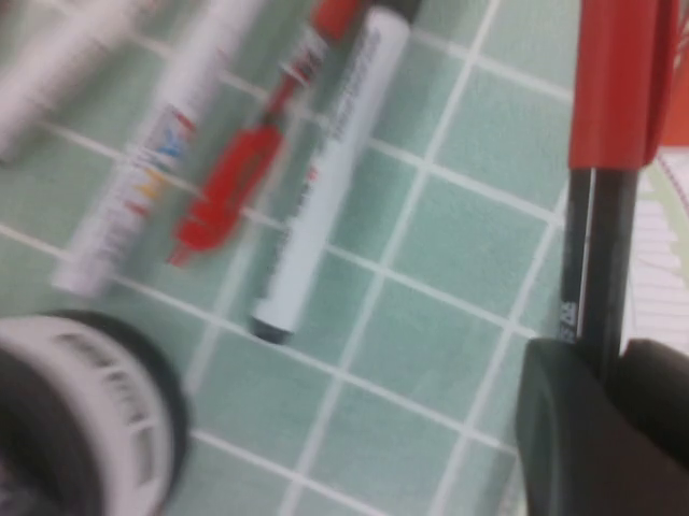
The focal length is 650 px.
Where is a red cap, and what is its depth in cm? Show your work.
Location: (628, 37)
Endpoints: (576, 80), (669, 88)
Size in the image = sqrt((669 - 576)^2 + (88 - 80)^2) = 93 px
True size: about 1.6 cm
Distance = focal length * true size / size in the image = 650 * 1.6 / 93 = 11.2 cm
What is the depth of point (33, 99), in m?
0.221
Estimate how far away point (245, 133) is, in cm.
22.7
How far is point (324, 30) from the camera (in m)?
0.222
